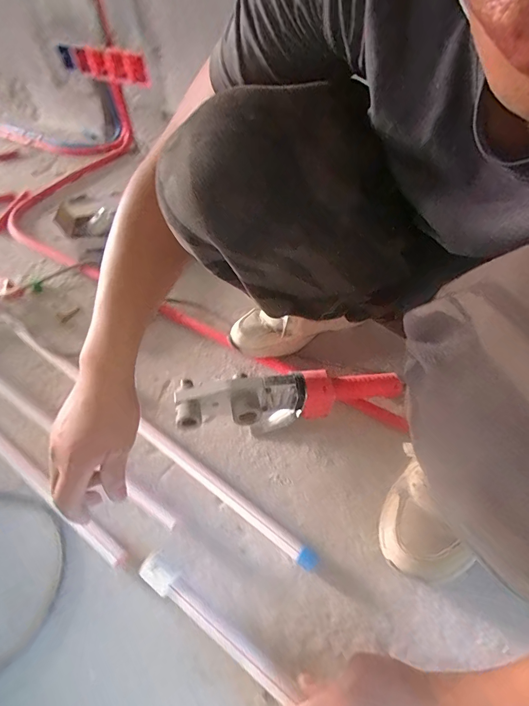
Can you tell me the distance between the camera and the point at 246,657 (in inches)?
13.97

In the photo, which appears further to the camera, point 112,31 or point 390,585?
point 112,31

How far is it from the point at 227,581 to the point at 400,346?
1.431ft

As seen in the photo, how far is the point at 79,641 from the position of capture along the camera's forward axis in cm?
39.8

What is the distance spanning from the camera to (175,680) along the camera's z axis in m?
0.382

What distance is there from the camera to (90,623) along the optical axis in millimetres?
408

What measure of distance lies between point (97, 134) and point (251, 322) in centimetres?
133.8

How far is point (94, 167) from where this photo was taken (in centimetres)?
127.9

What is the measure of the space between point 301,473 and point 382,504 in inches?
4.50

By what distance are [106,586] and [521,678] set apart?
1.354ft

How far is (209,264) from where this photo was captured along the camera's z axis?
1.041ft

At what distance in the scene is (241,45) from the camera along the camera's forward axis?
0.279 meters

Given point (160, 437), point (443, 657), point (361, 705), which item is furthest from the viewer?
point (160, 437)

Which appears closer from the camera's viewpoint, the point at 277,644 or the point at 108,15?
the point at 277,644

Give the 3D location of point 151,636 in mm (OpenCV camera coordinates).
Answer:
(-125, 312, 404)

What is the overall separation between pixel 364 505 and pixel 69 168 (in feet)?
4.697

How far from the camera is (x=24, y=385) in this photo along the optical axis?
63.0 centimetres

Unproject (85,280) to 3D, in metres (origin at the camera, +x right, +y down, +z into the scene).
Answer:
(-0.411, -0.167, 0.840)

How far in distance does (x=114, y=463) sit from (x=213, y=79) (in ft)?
1.208

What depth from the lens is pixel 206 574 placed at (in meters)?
0.432

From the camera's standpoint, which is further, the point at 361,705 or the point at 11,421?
the point at 11,421

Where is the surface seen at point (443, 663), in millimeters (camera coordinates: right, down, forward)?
(186, 322, 381)

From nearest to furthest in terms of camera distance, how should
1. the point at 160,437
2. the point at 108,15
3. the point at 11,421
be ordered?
the point at 160,437, the point at 11,421, the point at 108,15
